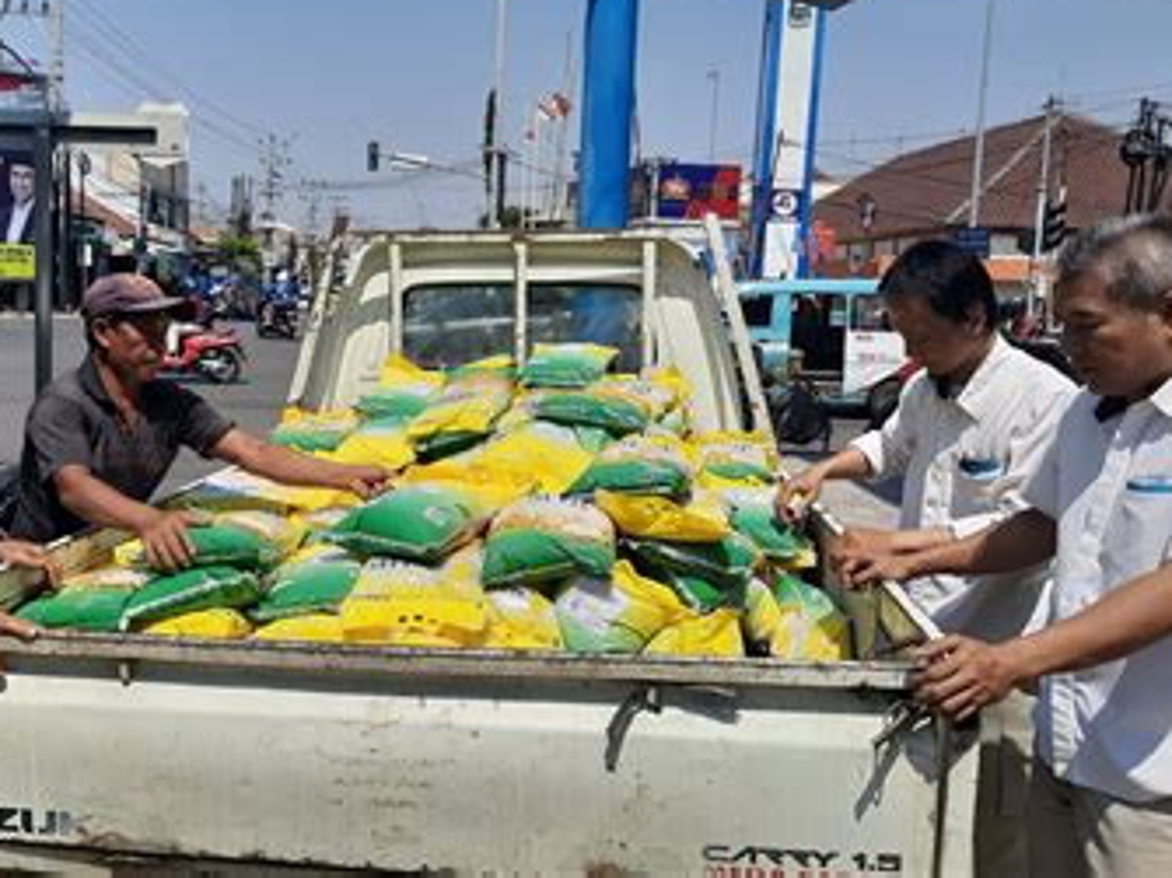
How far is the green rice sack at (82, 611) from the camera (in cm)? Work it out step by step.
Opposite edges: (18, 609), (124, 609)
Real span ~ 22.8 cm
Apparent span = 124 - 18 = 106 px
Focal length ~ 1280 px
Depth = focal length * real span / apparent span = 1280 * 22.8 / 106 = 275.3 cm
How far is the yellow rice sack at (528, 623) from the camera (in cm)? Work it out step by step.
Opposite edges: (489, 627), (558, 628)
Real span ~ 14.0 cm
Apparent span = sqrt((558 - 489)**2 + (628 - 627)**2) = 69 px
Depth = focal length * real span / apparent span = 1280 * 14.0 / 69 = 259.7 cm
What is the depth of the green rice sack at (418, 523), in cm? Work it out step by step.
Opposite edges: (350, 511), (479, 531)
Real span ~ 29.7 cm
Apparent span = sqrt((479 - 350)**2 + (531 - 511)**2) = 131 px
Depth = focal length * real span / apparent span = 1280 * 29.7 / 131 = 290.2 cm
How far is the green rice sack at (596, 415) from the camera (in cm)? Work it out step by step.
Opposite edges: (531, 400), (648, 421)
Real span ~ 36.5 cm
Apparent span = sqrt((648 - 531)**2 + (421 - 400)**2) = 119 px
Depth = focal length * real span / apparent span = 1280 * 36.5 / 119 = 392.6 cm
